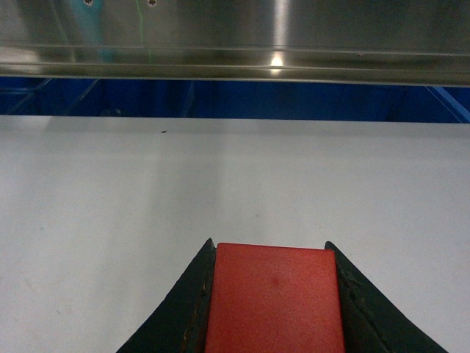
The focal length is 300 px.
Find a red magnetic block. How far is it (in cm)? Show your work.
Pixel: (275, 301)
Edge pixels: (211, 298), (338, 298)
Size in pixels = 338 - 211 = 127 px
Physical size ≈ 3.3 cm
Distance from the camera = focal length * physical size / size in pixels = 300 * 3.3 / 127 = 7.8 cm
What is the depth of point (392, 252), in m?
0.285
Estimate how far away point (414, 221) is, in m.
0.309
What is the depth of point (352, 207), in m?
0.317
